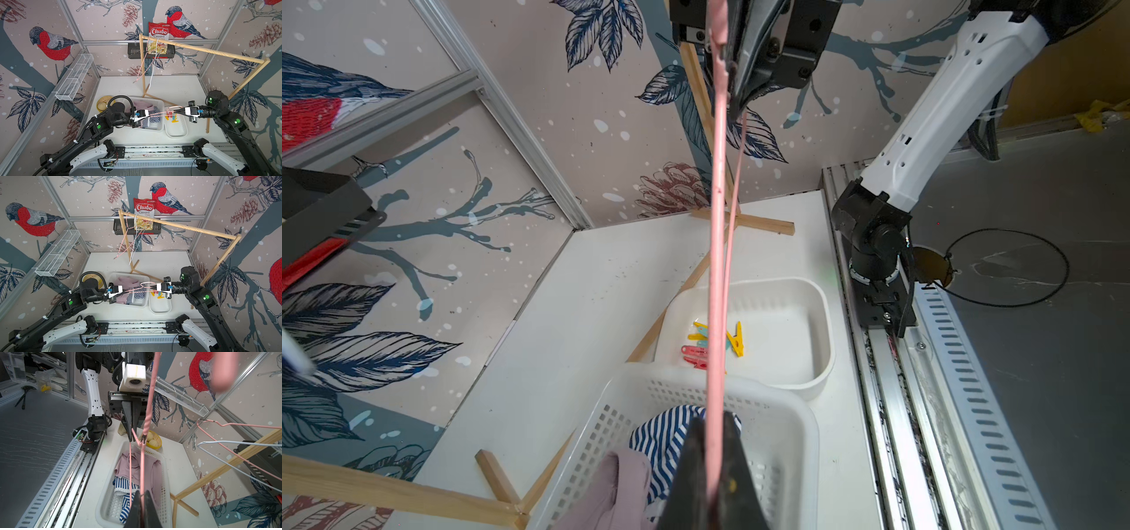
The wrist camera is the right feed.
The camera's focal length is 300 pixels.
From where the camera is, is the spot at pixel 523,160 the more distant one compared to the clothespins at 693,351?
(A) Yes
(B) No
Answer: (A)
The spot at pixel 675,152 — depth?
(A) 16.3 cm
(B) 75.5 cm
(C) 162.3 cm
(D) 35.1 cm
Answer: (B)
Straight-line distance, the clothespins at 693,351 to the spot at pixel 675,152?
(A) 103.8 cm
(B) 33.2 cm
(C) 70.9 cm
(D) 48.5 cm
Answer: (D)
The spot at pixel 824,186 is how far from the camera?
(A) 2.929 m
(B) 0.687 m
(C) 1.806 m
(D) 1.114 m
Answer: (B)
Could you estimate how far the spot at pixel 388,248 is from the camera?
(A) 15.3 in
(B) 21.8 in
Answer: (B)
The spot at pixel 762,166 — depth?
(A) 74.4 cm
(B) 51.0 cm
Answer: (A)
